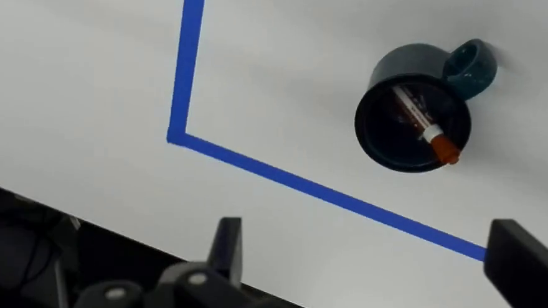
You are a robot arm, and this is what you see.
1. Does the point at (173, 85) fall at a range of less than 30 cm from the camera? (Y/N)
N
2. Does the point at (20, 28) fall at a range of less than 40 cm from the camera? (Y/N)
N
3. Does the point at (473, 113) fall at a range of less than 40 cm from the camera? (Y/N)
N
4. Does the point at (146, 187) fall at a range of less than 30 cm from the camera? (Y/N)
N
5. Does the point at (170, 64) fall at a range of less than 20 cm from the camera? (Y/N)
N
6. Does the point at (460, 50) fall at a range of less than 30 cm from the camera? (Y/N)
N
